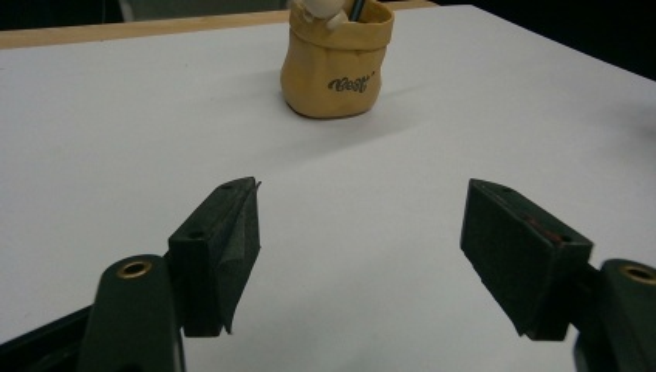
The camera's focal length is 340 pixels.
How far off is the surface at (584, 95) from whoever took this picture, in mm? ~389 mm
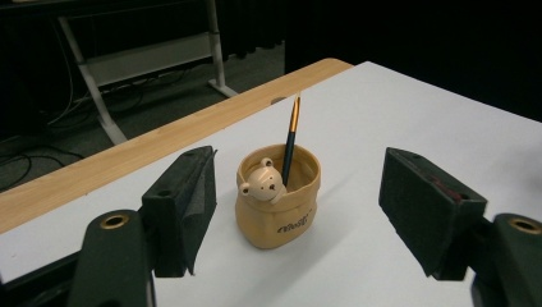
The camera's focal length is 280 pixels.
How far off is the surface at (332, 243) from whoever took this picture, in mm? ~286 mm
